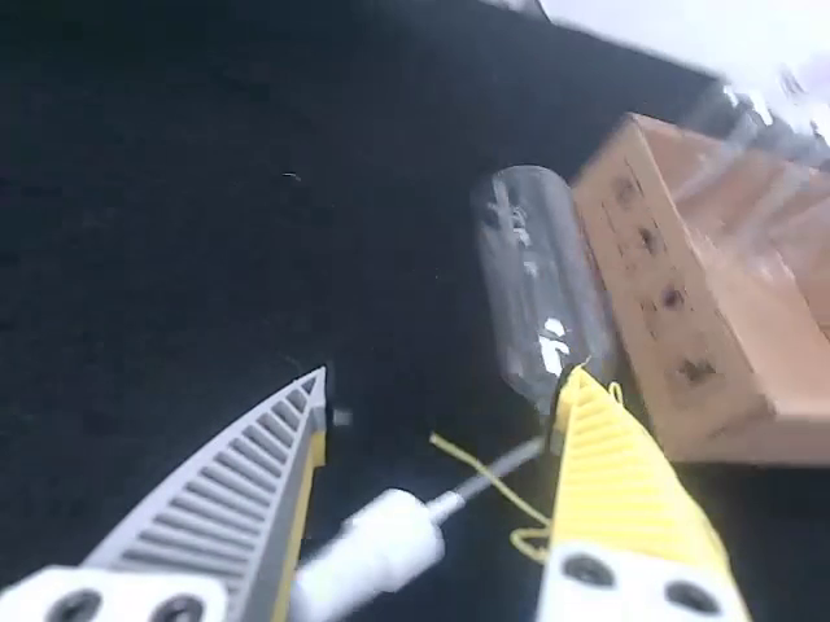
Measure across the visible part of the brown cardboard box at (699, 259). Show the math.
True size ≈ 15.0 cm
Endpoints: (671, 126), (742, 461)
Apparent size = √((742 − 671)² + (461 − 126)²) = 342 px
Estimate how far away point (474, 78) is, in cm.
33.5
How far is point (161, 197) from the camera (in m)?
0.214
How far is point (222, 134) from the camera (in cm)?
24.2
